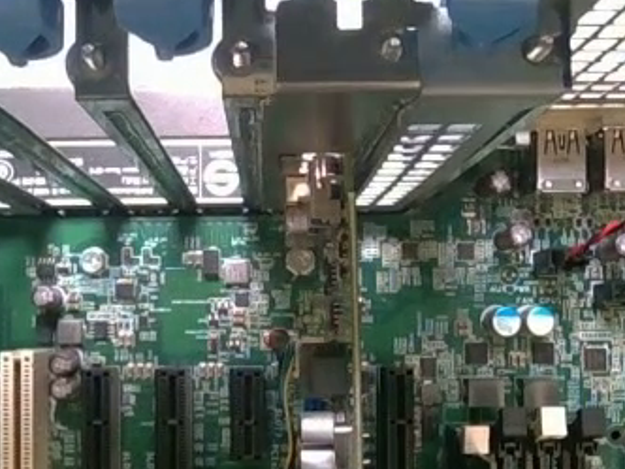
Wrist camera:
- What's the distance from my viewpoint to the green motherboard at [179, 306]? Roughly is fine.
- It's about 21cm away.
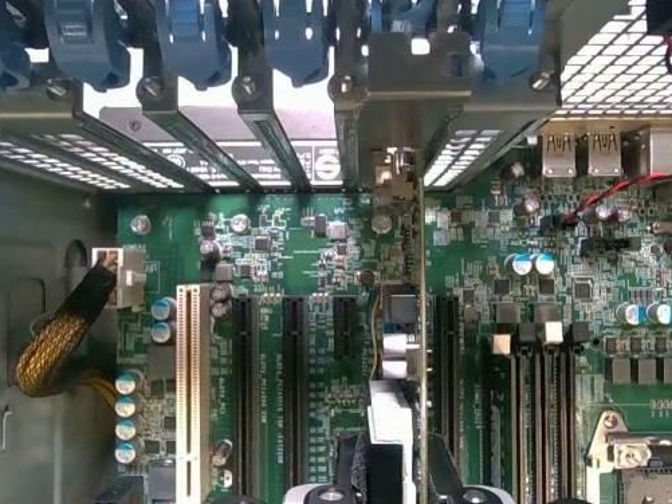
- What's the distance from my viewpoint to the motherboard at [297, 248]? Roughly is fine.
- It's about 22cm away.
